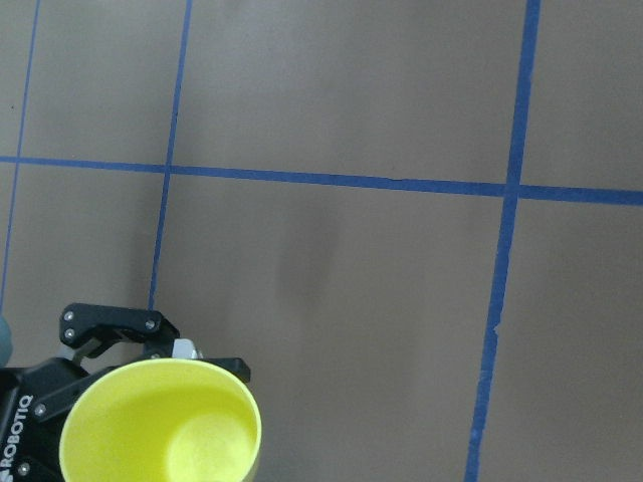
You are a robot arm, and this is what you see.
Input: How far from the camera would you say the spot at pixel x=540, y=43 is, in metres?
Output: about 0.338 metres
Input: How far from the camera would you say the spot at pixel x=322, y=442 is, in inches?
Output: about 16.5 inches
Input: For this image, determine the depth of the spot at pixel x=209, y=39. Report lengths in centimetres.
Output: about 53.3 centimetres
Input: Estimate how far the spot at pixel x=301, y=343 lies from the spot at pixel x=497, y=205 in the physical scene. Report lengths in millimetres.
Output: about 216 millimetres
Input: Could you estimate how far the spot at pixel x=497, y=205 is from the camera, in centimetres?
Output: about 34.8 centimetres
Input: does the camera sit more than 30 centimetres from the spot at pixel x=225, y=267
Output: yep
